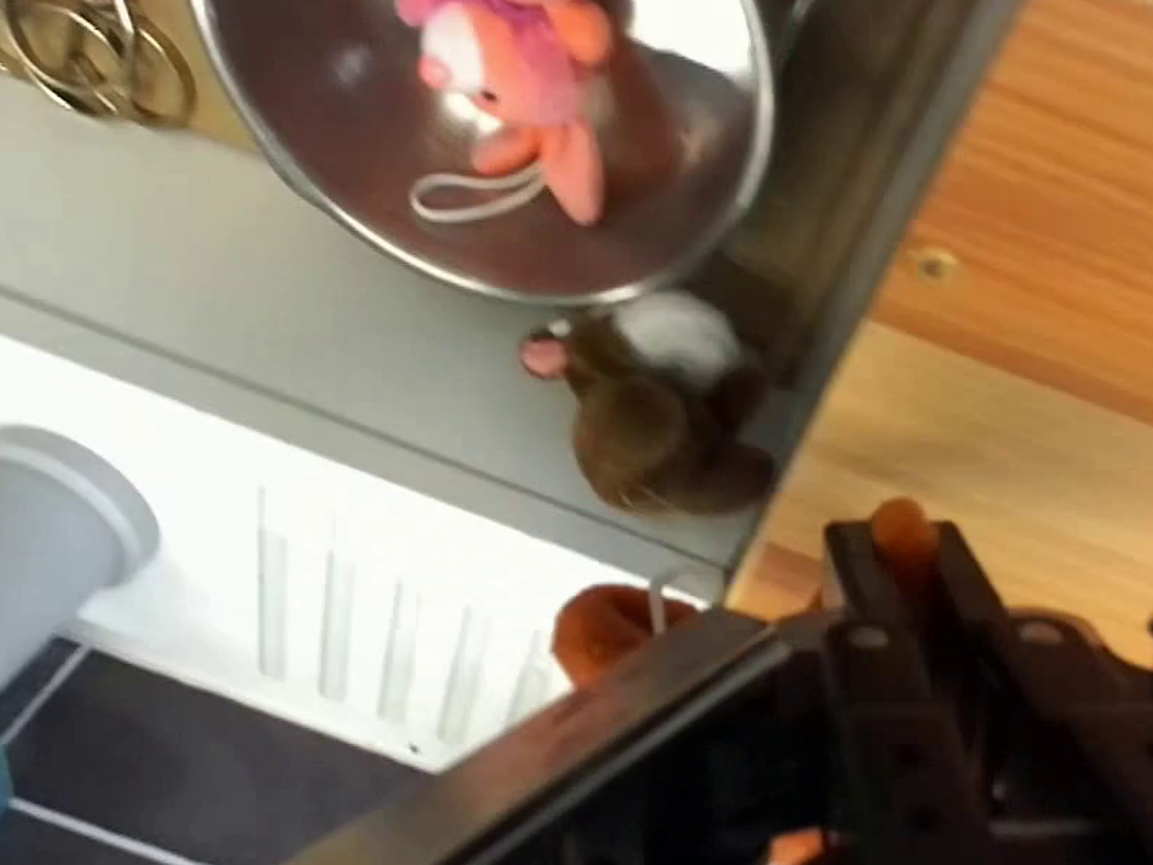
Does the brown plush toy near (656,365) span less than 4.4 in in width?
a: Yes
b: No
a: Yes
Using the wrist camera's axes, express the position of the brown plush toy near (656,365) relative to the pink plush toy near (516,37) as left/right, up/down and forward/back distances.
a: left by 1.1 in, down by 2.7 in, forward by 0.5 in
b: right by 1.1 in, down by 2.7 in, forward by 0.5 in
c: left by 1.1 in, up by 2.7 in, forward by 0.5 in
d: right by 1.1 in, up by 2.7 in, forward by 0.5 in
b: right by 1.1 in, down by 2.7 in, forward by 0.5 in
